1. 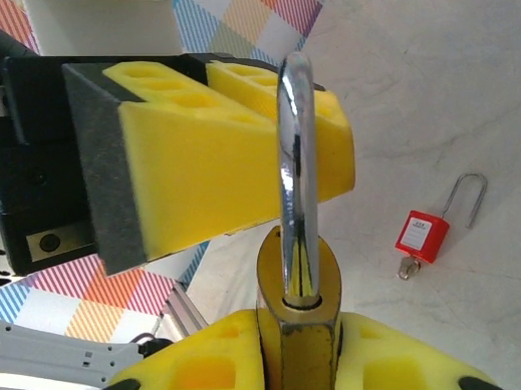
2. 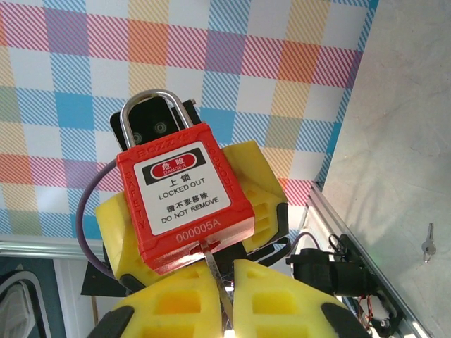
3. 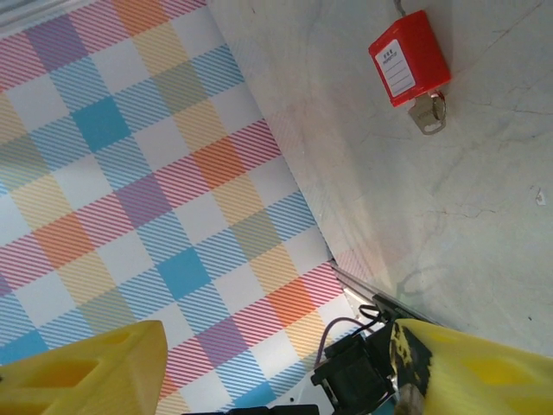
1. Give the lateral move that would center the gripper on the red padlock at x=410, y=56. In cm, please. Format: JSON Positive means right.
{"right_cm": 8}
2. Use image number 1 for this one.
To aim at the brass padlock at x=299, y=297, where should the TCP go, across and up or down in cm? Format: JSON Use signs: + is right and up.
{"right_cm": 0, "up_cm": 2}
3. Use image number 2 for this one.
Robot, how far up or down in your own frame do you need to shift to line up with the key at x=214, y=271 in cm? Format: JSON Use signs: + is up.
{"up_cm": 1}
